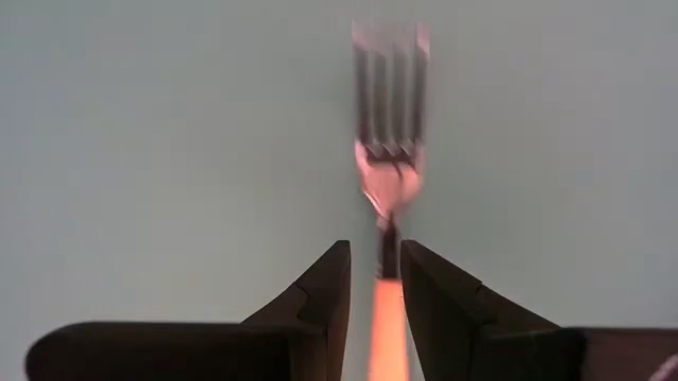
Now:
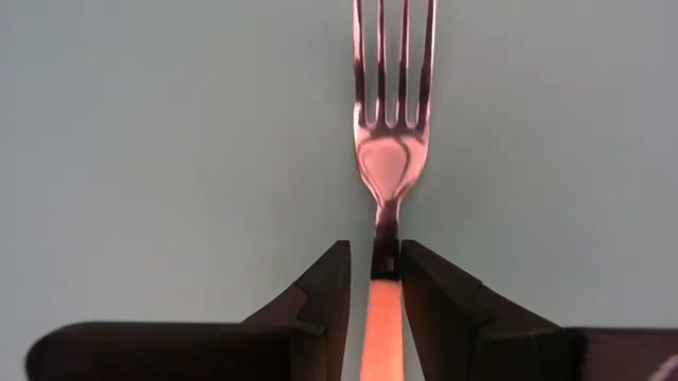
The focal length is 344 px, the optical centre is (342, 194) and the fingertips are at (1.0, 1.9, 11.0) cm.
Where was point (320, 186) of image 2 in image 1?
[325, 194]
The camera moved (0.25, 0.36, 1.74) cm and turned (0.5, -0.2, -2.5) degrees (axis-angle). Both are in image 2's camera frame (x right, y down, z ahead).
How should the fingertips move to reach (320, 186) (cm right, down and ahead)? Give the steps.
Match in image 1: (325, 194)
Lens distortion: small
With the camera's turn undone = (325, 194) rotated by (-0.5, 0.2, 2.5) degrees = (326, 196)
Shift in y = 196 − 186 = 10 px
Pixels from centre = 196 − 194 = 2 px
Depth = (focal length × move down − pixels from centre × move ahead) / shift = (344 × 0.36 − 2 × 1.74) / 10 = (123.84 − 3.48) / 10 = 120.36 / 10 = 12.0 cm
Right of the camera = (x − centre x) × depth / focal length = (320 − 342) × 12.0 / 344 = -0.8 cm
Down from the camera = (y − centre y) × depth / focal length = (186 − 194) × 12.0 / 344 = -0.3 cm
Offset = (right, down, depth) − fingertips = (-0.8, -0.3, 12.0) − (1.0, 1.9, 11.0) = (-1.8, -2.2, 1.0) cm
If I closed now, would that point be between the fingertips? no
